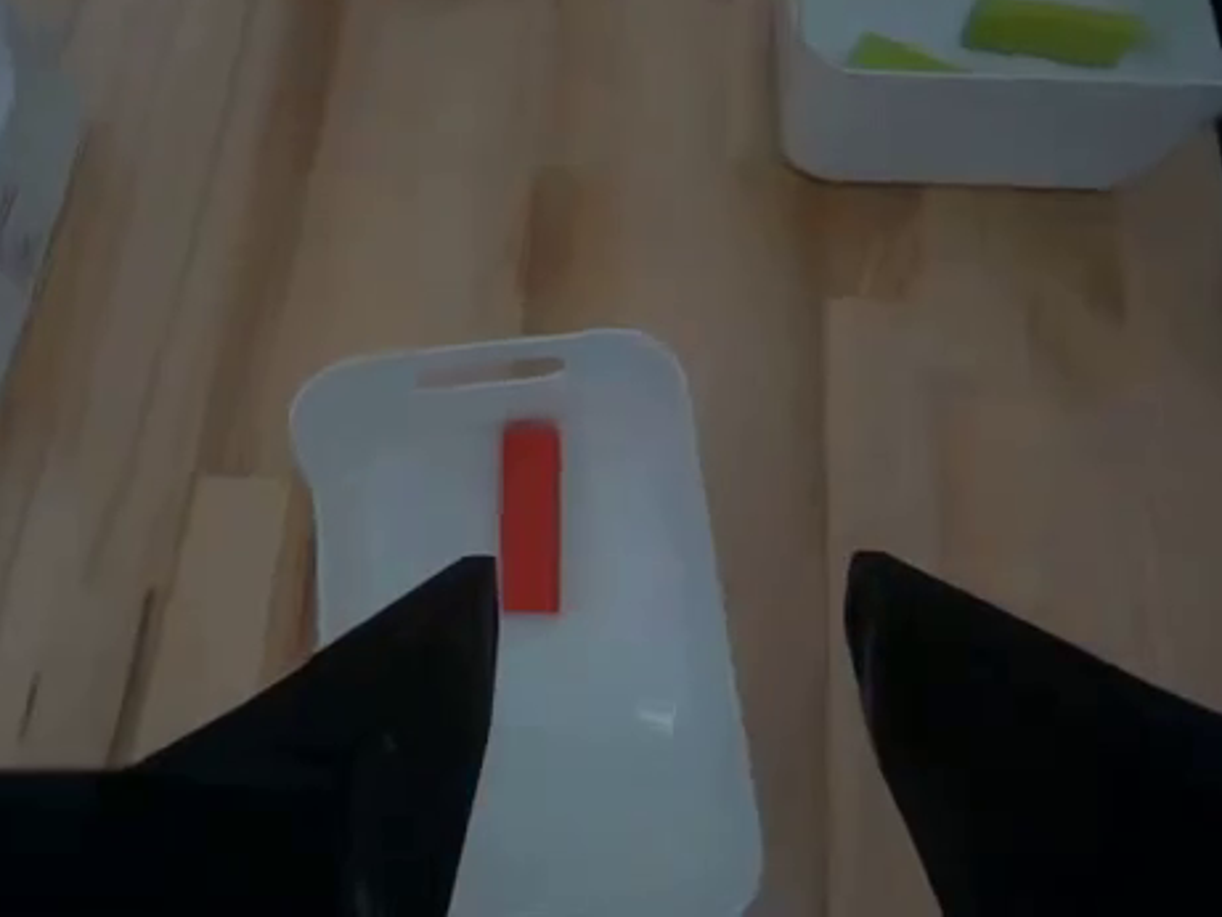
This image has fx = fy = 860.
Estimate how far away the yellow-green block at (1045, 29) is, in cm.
43.5
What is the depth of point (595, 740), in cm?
34.1
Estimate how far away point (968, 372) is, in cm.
39.0
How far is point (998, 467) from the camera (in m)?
0.377
